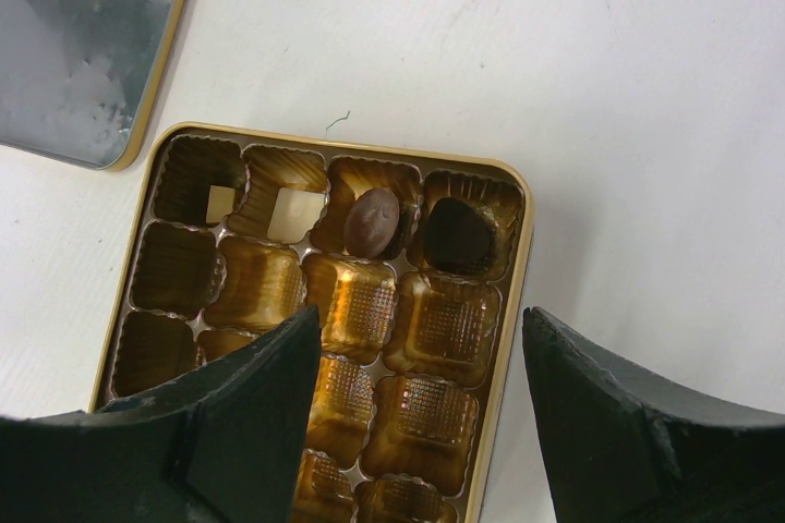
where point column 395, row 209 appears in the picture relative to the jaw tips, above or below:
above
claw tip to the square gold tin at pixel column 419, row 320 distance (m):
0.086
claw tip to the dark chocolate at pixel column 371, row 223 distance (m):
0.083
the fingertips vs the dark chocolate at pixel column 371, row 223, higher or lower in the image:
lower
